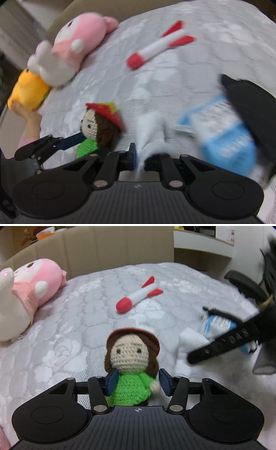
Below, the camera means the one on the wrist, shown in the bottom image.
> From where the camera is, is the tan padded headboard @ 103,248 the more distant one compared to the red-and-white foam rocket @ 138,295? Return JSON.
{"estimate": true}
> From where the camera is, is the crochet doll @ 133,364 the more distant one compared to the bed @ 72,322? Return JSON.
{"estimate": false}
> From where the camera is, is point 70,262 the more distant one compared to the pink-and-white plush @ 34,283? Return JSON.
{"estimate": true}
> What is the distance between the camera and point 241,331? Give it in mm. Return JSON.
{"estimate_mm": 125}
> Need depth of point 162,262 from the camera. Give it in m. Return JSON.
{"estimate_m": 0.749}
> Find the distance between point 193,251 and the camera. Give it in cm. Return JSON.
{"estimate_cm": 128.4}
